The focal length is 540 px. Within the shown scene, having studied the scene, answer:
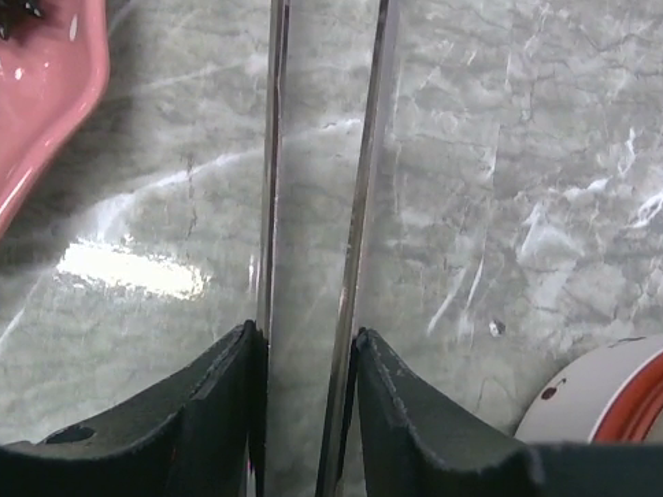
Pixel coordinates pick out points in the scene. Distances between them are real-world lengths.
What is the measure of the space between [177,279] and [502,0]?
0.150 metres

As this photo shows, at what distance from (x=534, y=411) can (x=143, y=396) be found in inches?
4.62

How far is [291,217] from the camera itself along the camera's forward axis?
0.534 feet

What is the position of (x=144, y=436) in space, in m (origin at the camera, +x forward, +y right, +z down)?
(0.071, -0.025, 0.025)

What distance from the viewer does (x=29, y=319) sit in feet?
0.464

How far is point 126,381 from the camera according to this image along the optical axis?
144 mm

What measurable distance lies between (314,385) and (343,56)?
0.105 meters

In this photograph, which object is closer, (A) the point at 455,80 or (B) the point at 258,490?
(B) the point at 258,490

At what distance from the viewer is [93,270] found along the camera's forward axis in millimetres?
148

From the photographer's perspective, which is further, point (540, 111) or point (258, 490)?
point (540, 111)

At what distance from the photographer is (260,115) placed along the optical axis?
0.167 metres

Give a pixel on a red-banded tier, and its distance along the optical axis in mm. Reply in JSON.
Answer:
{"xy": [656, 388], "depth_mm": 125}

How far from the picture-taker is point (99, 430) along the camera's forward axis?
2.98 inches

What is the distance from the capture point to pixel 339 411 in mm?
153

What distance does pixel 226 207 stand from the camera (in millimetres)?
159

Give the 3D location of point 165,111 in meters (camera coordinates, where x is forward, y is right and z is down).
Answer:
(0.161, -0.050, -0.041)

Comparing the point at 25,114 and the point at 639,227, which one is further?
the point at 639,227

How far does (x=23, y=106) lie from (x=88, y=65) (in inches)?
0.97
